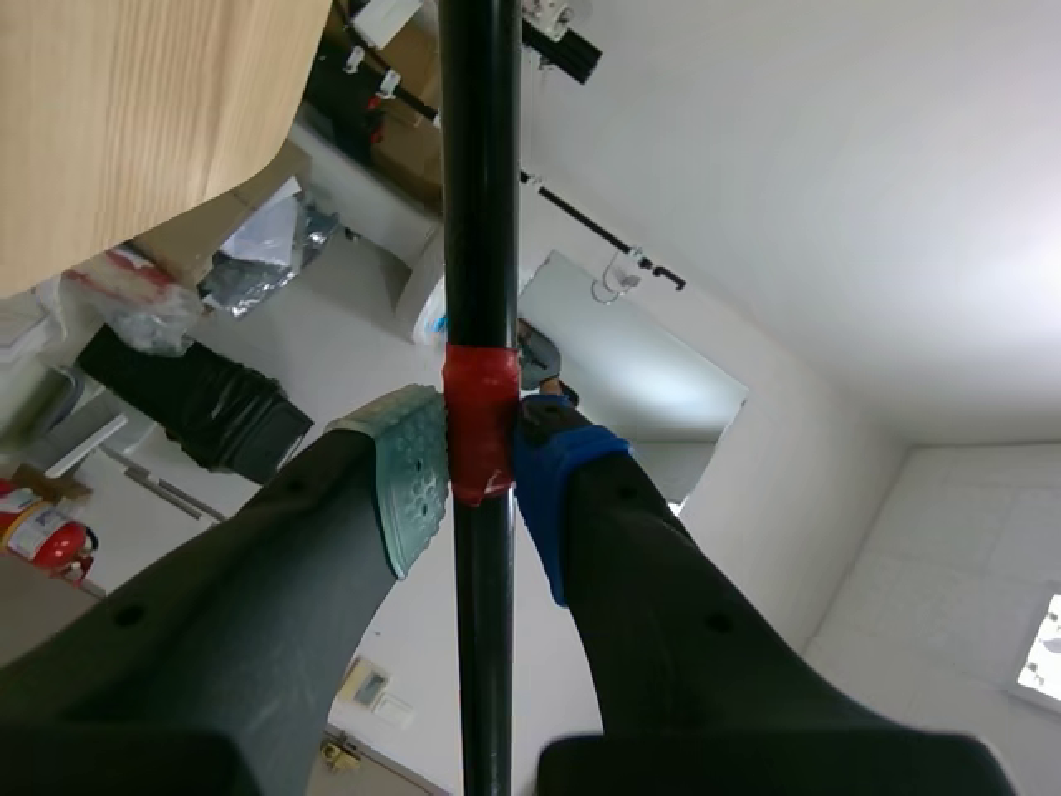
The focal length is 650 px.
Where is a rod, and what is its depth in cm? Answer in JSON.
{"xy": [479, 214], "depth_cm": 10.5}
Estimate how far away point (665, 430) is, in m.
2.409
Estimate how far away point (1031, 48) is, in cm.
108.3
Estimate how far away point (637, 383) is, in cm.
240.4
